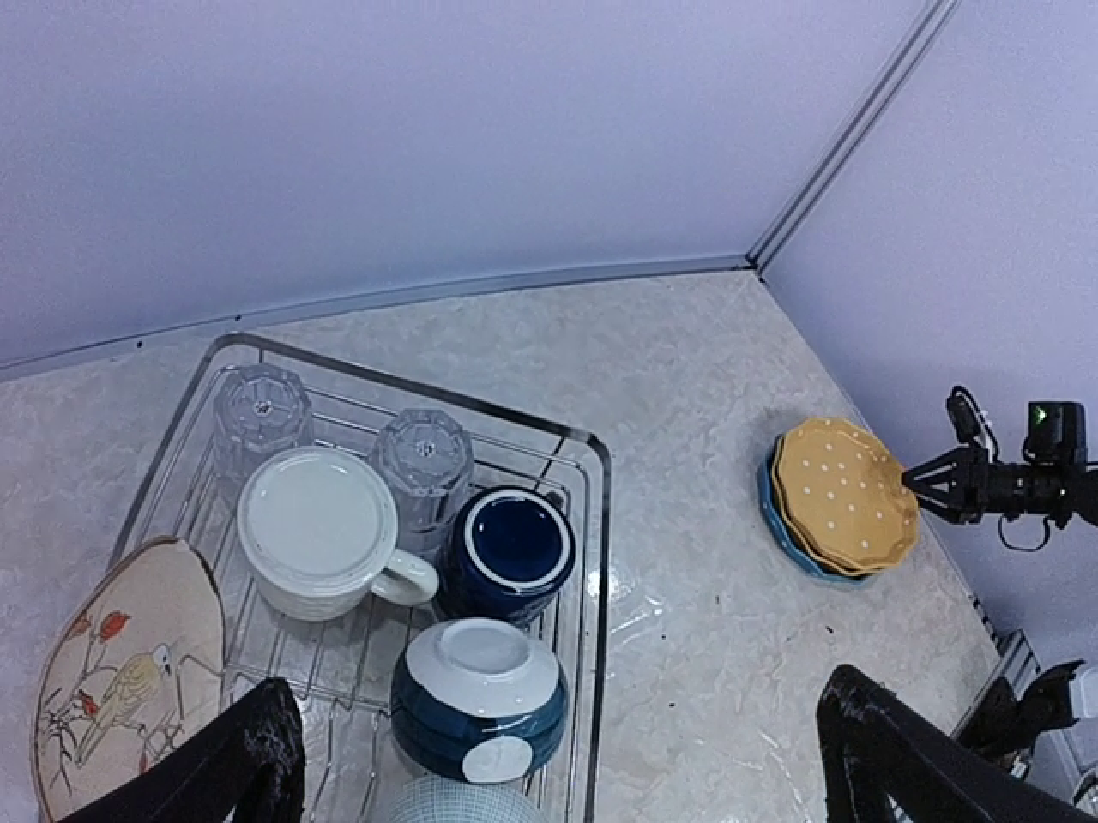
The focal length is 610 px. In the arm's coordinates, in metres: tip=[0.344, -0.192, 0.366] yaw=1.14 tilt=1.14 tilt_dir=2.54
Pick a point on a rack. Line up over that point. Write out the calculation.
Rack: pixel (337, 664)
Going straight down, the gripper lands at: (382, 781)
Offset right in the picture ~ -0.039 m
Offset up in the picture ~ 0.083 m
Picture right, in the arm's axes = (cos(yaw), sin(yaw)) = (cos(1.14), sin(1.14)) = (0.418, 0.909)
Picture up, in the arm's axes = (-sin(yaw), cos(yaw)) = (-0.909, 0.418)
Move = offset right * picture right + offset up * picture up = -0.039 * (0.418, 0.909) + 0.083 * (-0.909, 0.418) = (-0.092, -0.001) m
Goal = tip + move = (0.344, -0.192) + (-0.092, -0.001) = (0.252, -0.193) m
Length of the move = sqrt((-0.092)**2 + (-0.001)**2) = 0.092 m
Lined up already (within 0.02 m)? 0.092 >= 0.02, so no
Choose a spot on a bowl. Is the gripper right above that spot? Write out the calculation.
Bowl: pixel (477, 698)
Going straight down, the gripper lands at: (382, 781)
Offset right in the picture ~ 0.040 m
Offset up in the picture ~ 0.046 m
Picture right, in the arm's axes = (cos(yaw), sin(yaw)) = (cos(1.14), sin(1.14)) = (0.418, 0.909)
Picture up, in the arm's axes = (-sin(yaw), cos(yaw)) = (-0.909, 0.418)
Move = offset right * picture right + offset up * picture up = 0.040 * (0.418, 0.909) + 0.046 * (-0.909, 0.418) = (-0.025, 0.056) m
Goal = tip + move = (0.344, -0.192) + (-0.025, 0.056) = (0.319, -0.136) m
Length of the move = sqrt((-0.025)**2 + 0.056**2) = 0.061 m
Lined up (within 0.02 m)? 0.061 >= 0.02, so no
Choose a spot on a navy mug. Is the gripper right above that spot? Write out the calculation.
Navy mug: pixel (505, 561)
Going straight down, the gripper lands at: (382, 781)
Offset right in the picture ~ 0.056 m
Offset up in the picture ~ 0.137 m
Picture right, in the arm's axes = (cos(yaw), sin(yaw)) = (cos(1.14), sin(1.14)) = (0.418, 0.909)
Picture up, in the arm's axes = (-sin(yaw), cos(yaw)) = (-0.909, 0.418)
Move = offset right * picture right + offset up * picture up = 0.056 * (0.418, 0.909) + 0.137 * (-0.909, 0.418) = (-0.101, 0.108) m
Goal = tip + move = (0.344, -0.192) + (-0.101, 0.108) = (0.243, -0.084) m
Length of the move = sqrt((-0.101)**2 + 0.108**2) = 0.148 m
Lined up (within 0.02 m)? 0.148 >= 0.02, so no
